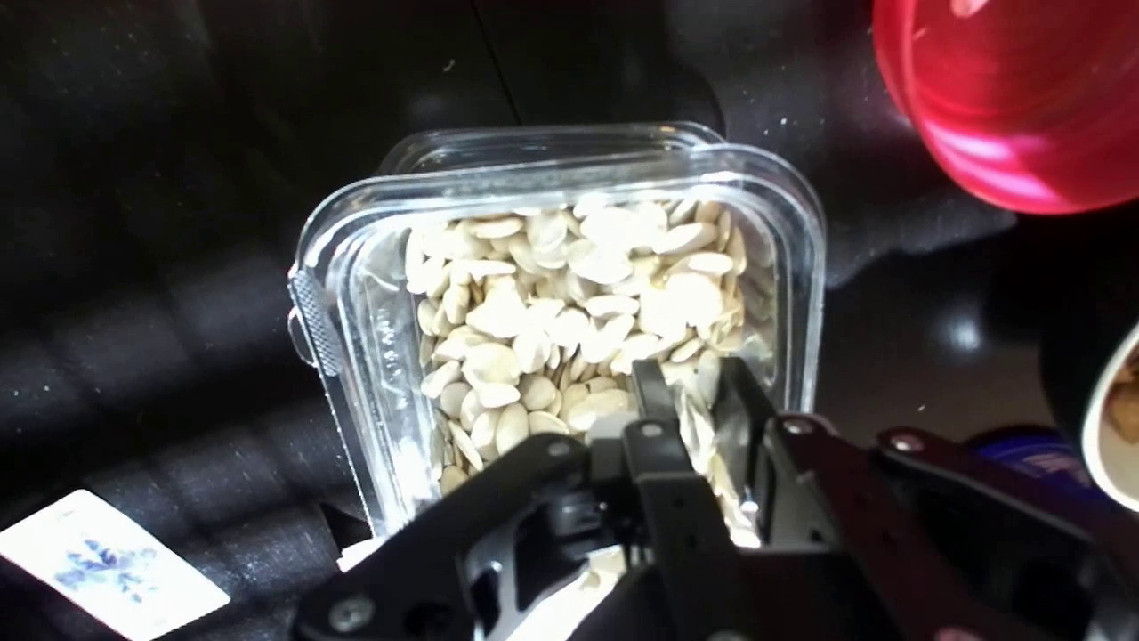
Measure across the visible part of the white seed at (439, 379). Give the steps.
Physical size ≈ 1.6 cm
Endpoints: (424, 393), (458, 363)
Size in the image = √((458 - 424)² + (393 - 363)²) = 45 px
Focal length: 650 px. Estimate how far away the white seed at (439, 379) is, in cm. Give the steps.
Distance = focal length · physical size / size in the image = 650 · 1.6 / 45 = 23.1 cm
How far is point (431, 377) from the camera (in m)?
0.223
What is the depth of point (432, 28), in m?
0.206
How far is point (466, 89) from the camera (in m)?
0.216
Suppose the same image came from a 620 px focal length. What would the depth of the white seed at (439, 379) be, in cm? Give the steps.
Distance = focal length · physical size / size in the image = 620 · 1.6 / 45 = 22.0 cm
